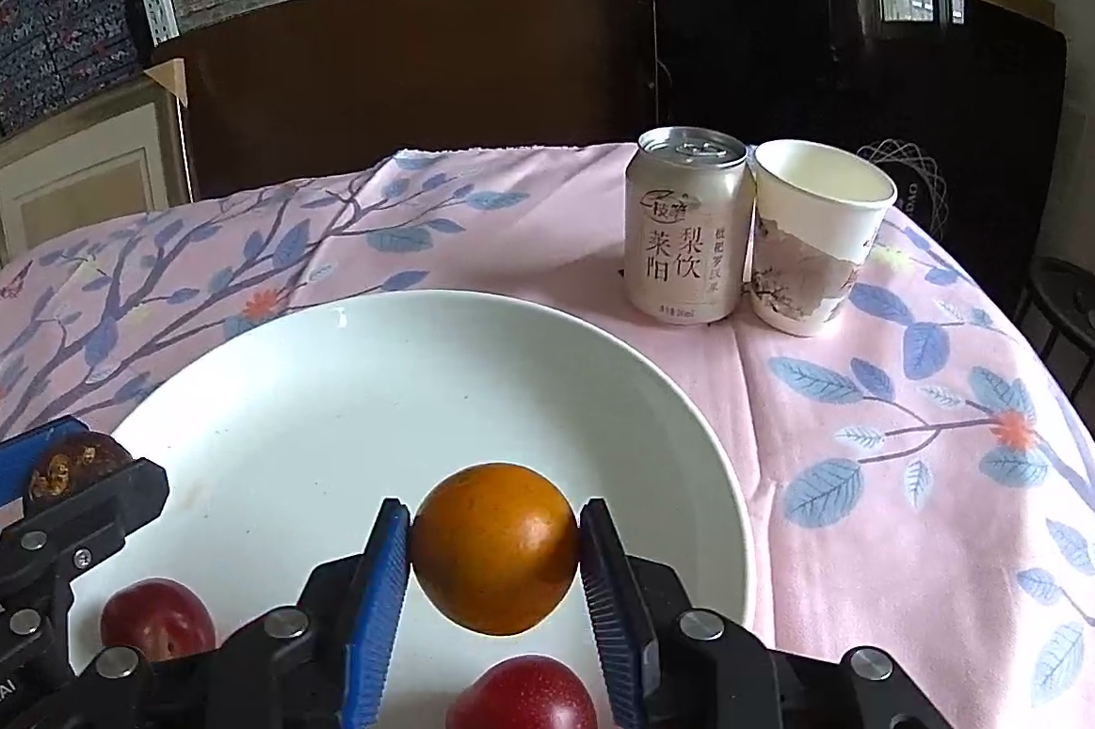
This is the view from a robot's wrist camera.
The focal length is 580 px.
Under the rule 'ignore the can at [688, 213] unless it is the farther of it and the orange fruit at [494, 545] from the lens', is the can at [688, 213] ignored?
[a] yes [b] no
Answer: [b] no
Which side of the paper cup at [819, 201] would you tap to send it away from the middle of the picture, right or left?
[a] right [b] left
Answer: [b] left
Is it wrong to say the can at [688, 213] isn't to the right of the orange fruit at [494, 545]?
[a] yes [b] no
Answer: [a] yes
Sorting the can at [688, 213] and the orange fruit at [494, 545] by pixel x in ascending order, which comes first, the orange fruit at [494, 545] or the can at [688, 213]?
[a] the orange fruit [b] the can
Answer: [a] the orange fruit
Suppose the orange fruit at [494, 545] were placed in the can at [688, 213]'s spot. Would it appear larger in the camera image than it does now?
[a] yes [b] no
Answer: [b] no
